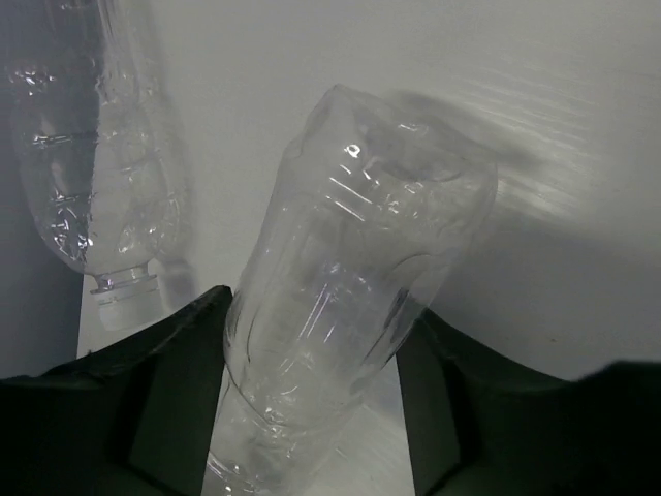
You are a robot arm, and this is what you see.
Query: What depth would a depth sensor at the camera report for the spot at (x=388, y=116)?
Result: 13.8 cm
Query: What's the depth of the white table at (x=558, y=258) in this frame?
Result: 12.3 cm
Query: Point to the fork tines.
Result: not in frame
